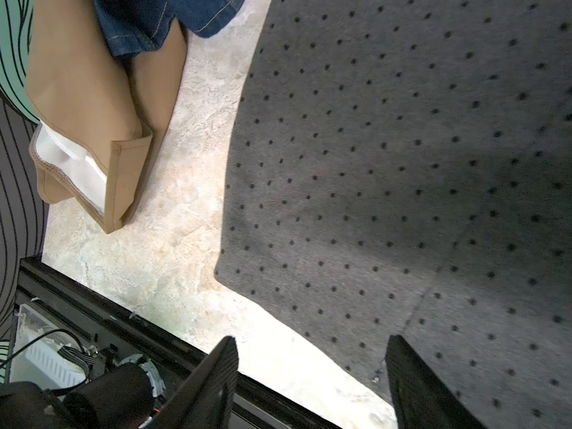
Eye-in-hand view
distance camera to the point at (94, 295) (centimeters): 35.2
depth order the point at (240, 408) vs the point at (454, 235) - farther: point at (240, 408)
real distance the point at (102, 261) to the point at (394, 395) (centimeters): 37.8
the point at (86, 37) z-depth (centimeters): 24.6
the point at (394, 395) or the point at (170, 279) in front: point at (394, 395)
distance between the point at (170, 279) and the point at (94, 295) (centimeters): 15.0
